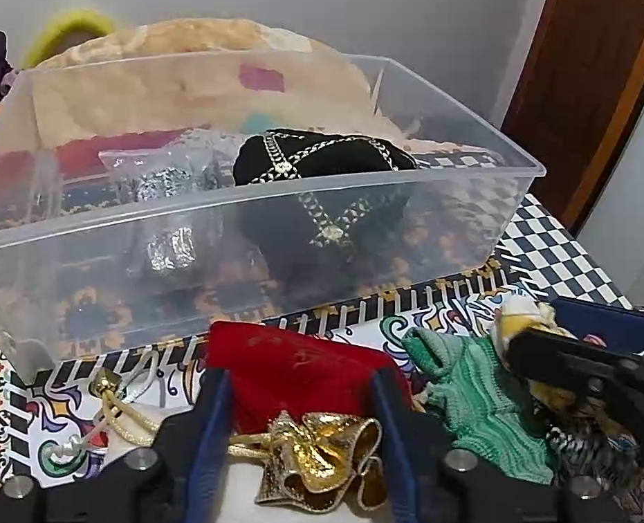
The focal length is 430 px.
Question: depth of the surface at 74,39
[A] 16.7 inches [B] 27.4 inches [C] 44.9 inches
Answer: [C] 44.9 inches

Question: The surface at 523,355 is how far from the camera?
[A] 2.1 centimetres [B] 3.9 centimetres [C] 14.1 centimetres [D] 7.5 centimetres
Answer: [C] 14.1 centimetres

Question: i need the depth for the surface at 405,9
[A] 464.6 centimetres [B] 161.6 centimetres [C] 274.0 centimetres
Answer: [B] 161.6 centimetres

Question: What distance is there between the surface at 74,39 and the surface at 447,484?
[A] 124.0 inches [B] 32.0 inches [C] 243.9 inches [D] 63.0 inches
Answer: [D] 63.0 inches

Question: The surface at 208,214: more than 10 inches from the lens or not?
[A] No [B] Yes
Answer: [A] No

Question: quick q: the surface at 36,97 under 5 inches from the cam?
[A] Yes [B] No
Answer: [B] No

